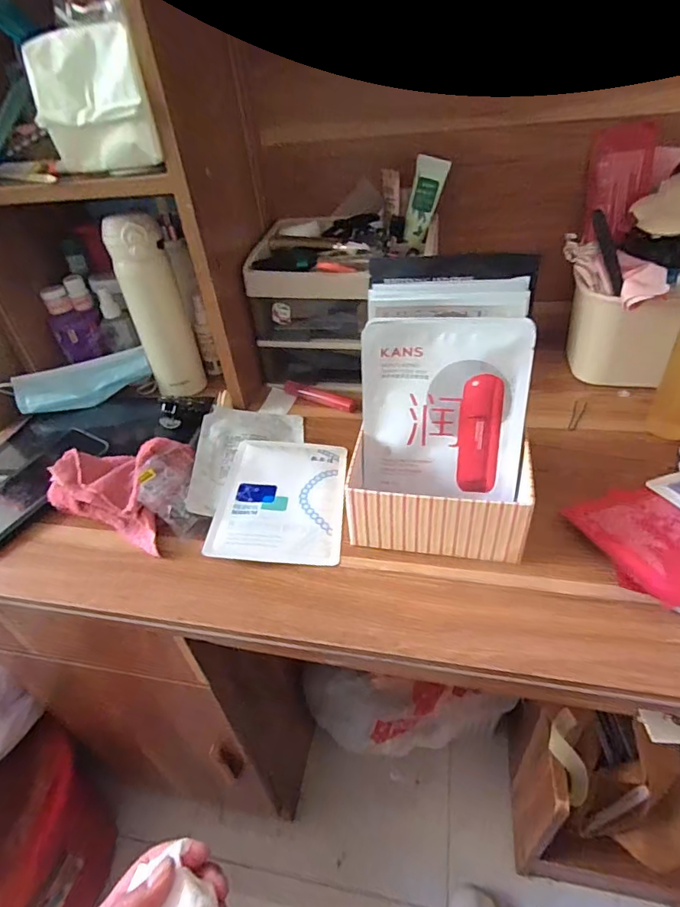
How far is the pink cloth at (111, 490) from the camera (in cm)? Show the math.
Opposite edges: (48, 500), (193, 450)
Physical size ~ 15.2 cm
Size in the image = sqrt((193 - 48)**2 + (500 - 450)**2) = 153 px
Focal length ~ 480 px
Depth = focal length * physical size / size in the image = 480 * 15.2 / 153 = 47.7 cm
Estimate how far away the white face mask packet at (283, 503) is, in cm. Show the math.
Opposite edges: (211, 521), (343, 521)
Physical size ~ 12.8 cm
Size in the image = 343 - 211 = 132 px
Depth = focal length * physical size / size in the image = 480 * 12.8 / 132 = 46.5 cm
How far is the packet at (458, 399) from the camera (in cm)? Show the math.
Opposite edges: (449, 317), (447, 498)
Physical size ~ 15.5 cm
Size in the image = sqrt((449 - 447)**2 + (498 - 317)**2) = 181 px
Depth = focal length * physical size / size in the image = 480 * 15.5 / 181 = 41.1 cm
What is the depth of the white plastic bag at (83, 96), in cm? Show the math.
Opposite edges: (70, 26), (111, 173)
Physical size ~ 13.2 cm
Size in the image = sqrt((111 - 70)**2 + (173 - 26)**2) = 153 px
Depth = focal length * physical size / size in the image = 480 * 13.2 / 153 = 41.4 cm
